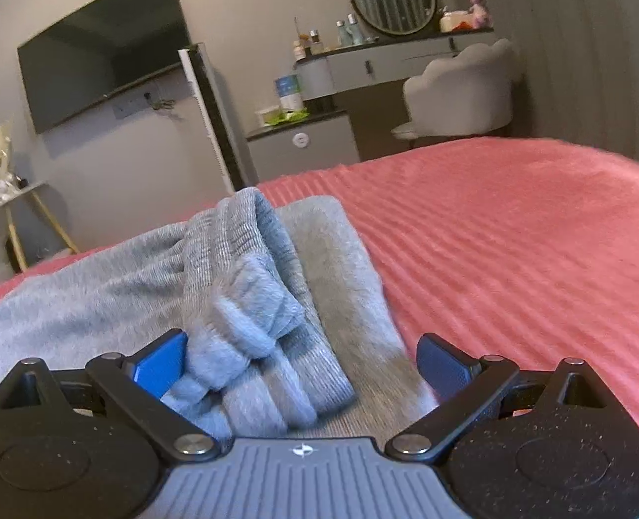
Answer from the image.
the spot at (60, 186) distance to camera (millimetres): 1672
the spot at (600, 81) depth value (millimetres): 763
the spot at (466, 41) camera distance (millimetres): 1219
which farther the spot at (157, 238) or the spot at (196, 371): spot at (157, 238)
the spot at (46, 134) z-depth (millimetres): 1559
